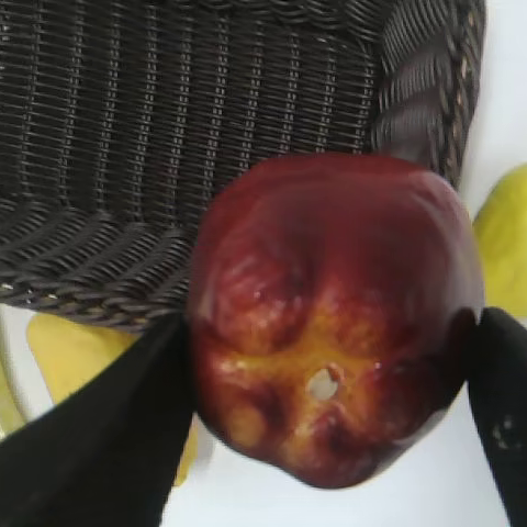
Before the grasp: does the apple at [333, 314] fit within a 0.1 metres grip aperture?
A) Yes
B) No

A)

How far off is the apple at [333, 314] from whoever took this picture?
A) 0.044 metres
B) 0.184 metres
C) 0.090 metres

C)

